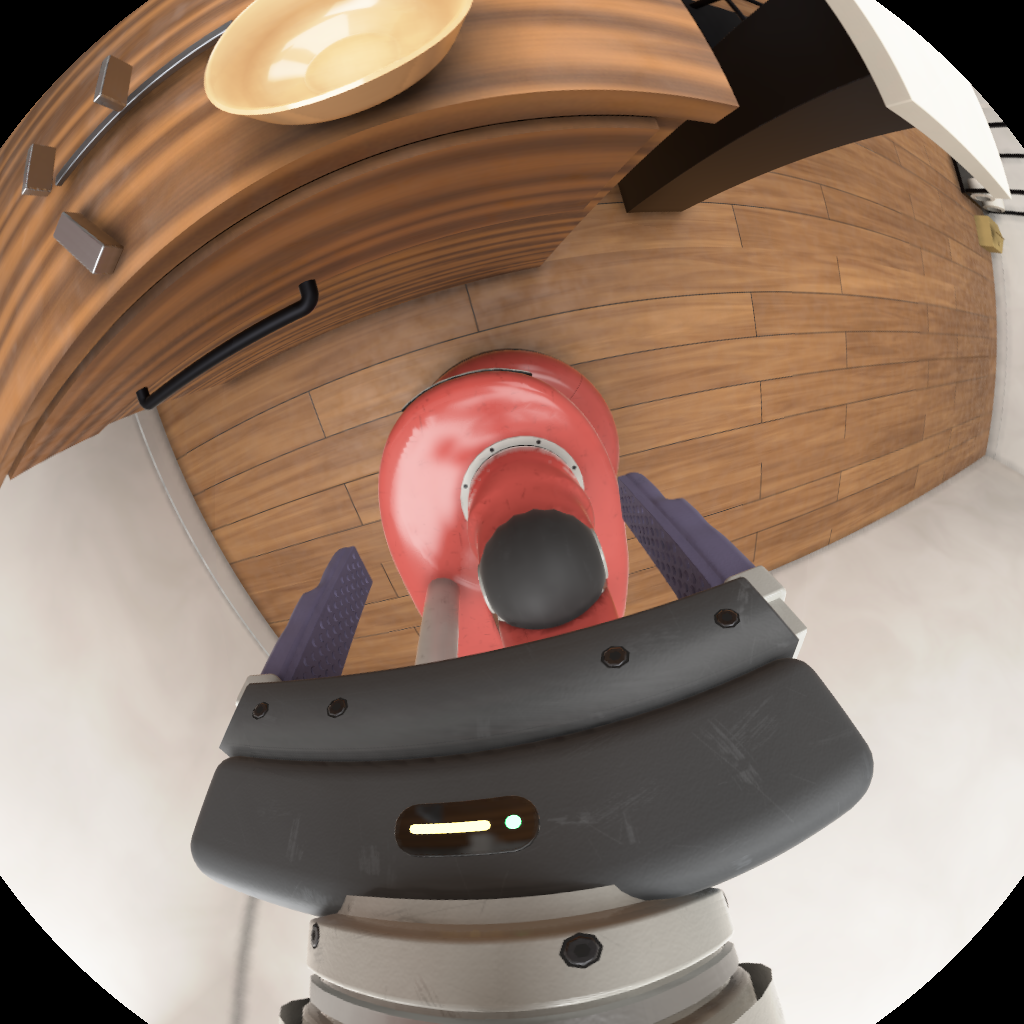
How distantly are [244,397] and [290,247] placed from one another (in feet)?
2.64

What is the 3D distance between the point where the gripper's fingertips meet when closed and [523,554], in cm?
15.0

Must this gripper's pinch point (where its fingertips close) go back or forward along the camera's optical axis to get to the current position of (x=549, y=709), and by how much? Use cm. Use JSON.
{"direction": "back", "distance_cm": 10.1}

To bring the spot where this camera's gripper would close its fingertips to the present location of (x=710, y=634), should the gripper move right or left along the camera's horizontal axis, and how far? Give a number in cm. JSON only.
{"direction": "right", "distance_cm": 4.3}

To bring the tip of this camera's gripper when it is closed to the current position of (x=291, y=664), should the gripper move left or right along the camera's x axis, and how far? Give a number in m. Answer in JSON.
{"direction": "left", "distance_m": 0.053}

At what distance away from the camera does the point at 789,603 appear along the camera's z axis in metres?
1.04

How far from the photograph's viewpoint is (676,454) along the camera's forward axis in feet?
3.18

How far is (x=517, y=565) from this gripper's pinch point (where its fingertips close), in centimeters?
15.2

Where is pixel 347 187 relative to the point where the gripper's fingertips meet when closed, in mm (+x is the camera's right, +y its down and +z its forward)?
(-89, -204, 1)

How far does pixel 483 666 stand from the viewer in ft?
0.20

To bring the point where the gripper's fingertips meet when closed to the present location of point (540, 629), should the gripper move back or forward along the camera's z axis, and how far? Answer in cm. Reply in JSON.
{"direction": "forward", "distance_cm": 15.5}

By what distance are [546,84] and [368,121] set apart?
0.09 meters

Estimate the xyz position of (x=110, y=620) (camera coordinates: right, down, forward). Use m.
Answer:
(-0.947, 0.256, 0.501)

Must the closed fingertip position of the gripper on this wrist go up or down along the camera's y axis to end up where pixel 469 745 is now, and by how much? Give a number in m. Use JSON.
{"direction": "down", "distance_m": 0.026}

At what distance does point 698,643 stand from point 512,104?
0.24 metres

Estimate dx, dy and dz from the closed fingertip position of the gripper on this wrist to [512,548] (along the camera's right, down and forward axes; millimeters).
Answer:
(10, 21, 155)

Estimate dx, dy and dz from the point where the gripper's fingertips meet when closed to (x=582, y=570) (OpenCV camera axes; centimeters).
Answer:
(6.7, 3.9, 14.8)

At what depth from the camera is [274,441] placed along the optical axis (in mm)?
858

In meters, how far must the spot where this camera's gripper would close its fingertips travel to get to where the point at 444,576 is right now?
0.42

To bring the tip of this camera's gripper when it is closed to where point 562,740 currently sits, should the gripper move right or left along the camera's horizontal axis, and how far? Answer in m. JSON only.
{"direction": "right", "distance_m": 0.017}
